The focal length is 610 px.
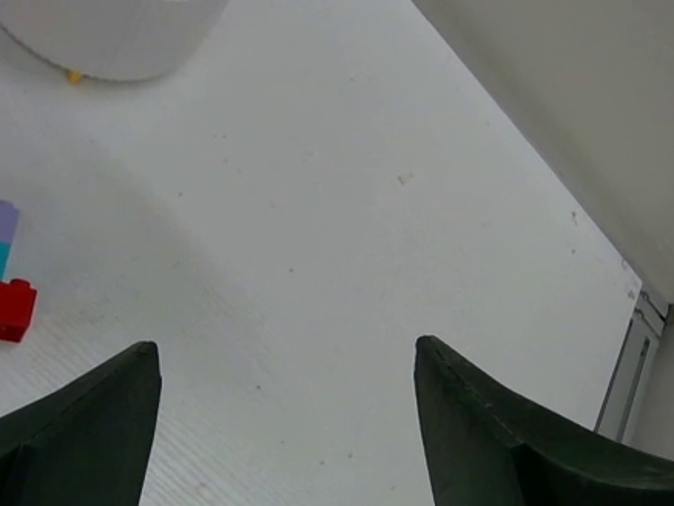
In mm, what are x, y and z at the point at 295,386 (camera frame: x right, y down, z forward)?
(-26, 83, 376)

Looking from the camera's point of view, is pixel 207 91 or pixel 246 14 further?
pixel 246 14

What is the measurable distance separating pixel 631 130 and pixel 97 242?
509mm

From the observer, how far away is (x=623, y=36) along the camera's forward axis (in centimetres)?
55.7

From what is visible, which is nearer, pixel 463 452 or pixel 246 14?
pixel 463 452

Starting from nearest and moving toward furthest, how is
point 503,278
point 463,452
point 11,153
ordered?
point 463,452 → point 11,153 → point 503,278

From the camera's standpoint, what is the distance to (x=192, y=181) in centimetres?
38.7

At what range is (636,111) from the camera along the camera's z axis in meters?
0.591

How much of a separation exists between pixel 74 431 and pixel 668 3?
0.586m

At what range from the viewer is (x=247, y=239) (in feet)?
1.297

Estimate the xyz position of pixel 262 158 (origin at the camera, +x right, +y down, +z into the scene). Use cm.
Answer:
(-5.2, -6.6, 42.6)

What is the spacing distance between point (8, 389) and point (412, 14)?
482 millimetres

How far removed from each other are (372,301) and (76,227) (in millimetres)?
204

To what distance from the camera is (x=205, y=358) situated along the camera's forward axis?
350 mm

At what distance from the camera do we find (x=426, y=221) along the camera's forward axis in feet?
1.629

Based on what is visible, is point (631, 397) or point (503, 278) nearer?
point (503, 278)

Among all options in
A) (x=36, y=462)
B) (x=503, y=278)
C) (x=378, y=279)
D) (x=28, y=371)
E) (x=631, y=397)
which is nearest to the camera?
(x=36, y=462)

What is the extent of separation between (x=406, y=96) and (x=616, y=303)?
0.292 m

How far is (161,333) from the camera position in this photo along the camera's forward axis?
340 millimetres

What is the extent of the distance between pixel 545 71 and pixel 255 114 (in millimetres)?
328

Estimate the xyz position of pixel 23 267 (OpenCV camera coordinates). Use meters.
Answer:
(-0.164, 0.008, 0.311)

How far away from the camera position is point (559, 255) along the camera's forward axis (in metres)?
0.583

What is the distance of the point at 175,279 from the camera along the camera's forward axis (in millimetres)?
356
